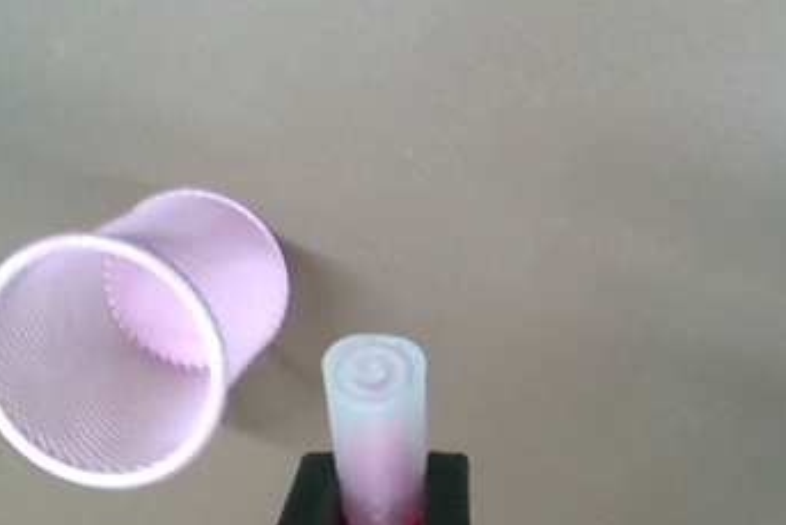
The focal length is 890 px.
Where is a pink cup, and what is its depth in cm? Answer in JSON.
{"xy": [113, 338], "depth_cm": 38.0}
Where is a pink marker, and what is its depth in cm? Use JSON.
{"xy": [372, 370], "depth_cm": 13.5}
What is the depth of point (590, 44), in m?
0.35
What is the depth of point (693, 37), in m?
0.35
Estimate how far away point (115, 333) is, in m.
0.38
